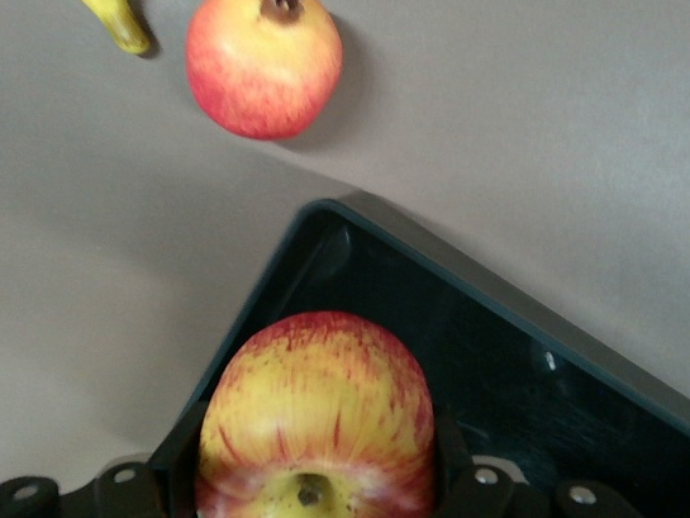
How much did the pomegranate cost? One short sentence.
I can't tell its price from the photo.
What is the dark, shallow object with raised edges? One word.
Tray
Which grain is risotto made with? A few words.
Short-grain rice, such as arborio
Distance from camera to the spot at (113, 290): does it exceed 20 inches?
No
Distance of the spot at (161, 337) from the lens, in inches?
13.9 inches
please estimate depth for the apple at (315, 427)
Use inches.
4.6 inches
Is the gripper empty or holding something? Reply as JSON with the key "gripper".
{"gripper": "holding something"}
